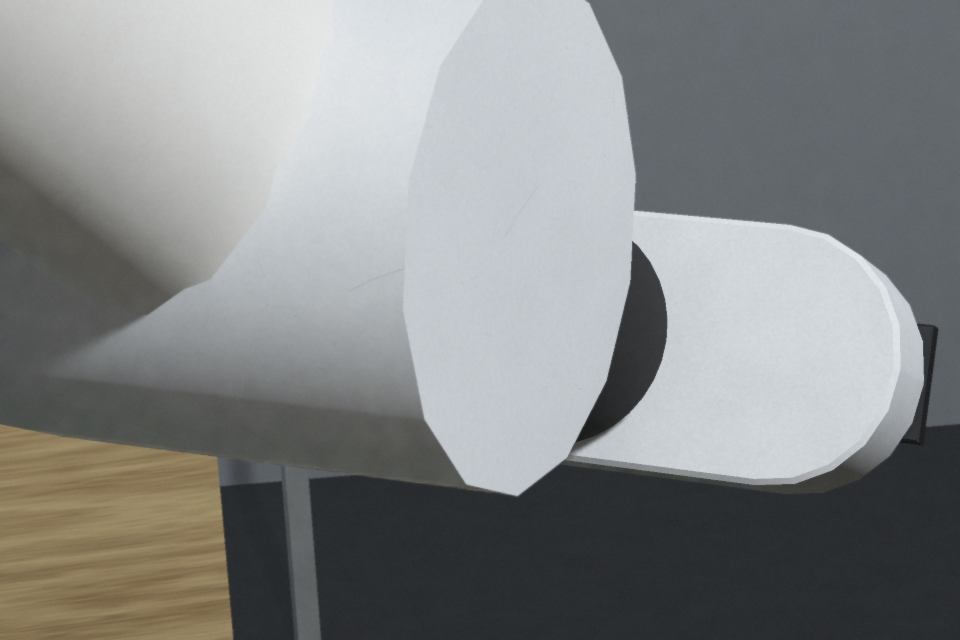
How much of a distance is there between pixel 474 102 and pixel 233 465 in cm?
378.2

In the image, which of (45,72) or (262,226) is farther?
(262,226)

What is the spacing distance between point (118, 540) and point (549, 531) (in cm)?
291.4

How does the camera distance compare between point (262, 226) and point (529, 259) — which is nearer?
point (262, 226)

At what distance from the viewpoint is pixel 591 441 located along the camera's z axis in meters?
0.463

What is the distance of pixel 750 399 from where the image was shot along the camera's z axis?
453 millimetres

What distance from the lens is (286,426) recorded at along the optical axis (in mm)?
330

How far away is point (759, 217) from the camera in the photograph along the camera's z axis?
4043mm

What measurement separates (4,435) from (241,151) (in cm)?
59.8

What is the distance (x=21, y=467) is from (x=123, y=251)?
593 millimetres

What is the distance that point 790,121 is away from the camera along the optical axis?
4003 millimetres

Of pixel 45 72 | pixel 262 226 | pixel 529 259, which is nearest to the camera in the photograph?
pixel 45 72

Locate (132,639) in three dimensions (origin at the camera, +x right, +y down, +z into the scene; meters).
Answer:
(-0.130, 0.120, 0.919)

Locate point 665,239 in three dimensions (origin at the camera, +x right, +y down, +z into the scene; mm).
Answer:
(35, -15, 463)

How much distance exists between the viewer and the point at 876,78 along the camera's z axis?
3.998 m

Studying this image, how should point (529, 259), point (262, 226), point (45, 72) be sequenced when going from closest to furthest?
point (45, 72) → point (262, 226) → point (529, 259)

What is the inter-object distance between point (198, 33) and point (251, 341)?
4.4 cm

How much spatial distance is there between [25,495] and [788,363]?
499 mm

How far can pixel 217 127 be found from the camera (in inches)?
12.04

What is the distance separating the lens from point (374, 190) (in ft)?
1.010

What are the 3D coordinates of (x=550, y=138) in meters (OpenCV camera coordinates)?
(0.010, -0.025, 0.341)

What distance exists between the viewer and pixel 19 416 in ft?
1.172

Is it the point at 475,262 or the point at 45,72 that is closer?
the point at 45,72
